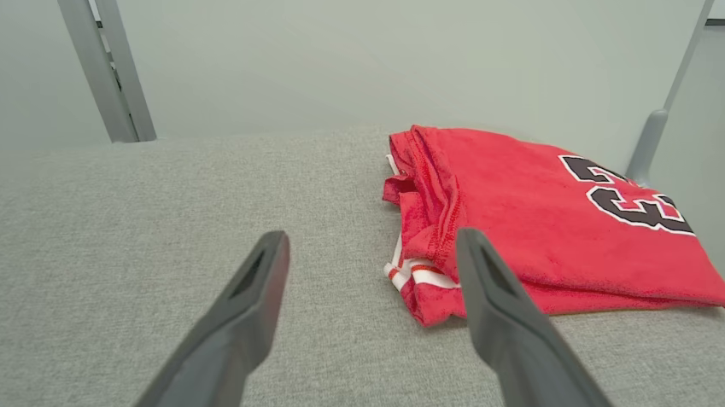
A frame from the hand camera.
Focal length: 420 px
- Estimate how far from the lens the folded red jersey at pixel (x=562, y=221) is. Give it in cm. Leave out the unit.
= 27.2
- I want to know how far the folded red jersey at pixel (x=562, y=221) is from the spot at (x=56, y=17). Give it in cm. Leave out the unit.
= 71.4
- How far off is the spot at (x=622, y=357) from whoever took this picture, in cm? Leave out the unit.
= 21.7
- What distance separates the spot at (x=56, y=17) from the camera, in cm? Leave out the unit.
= 59.4
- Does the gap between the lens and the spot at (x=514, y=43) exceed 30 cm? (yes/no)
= Yes
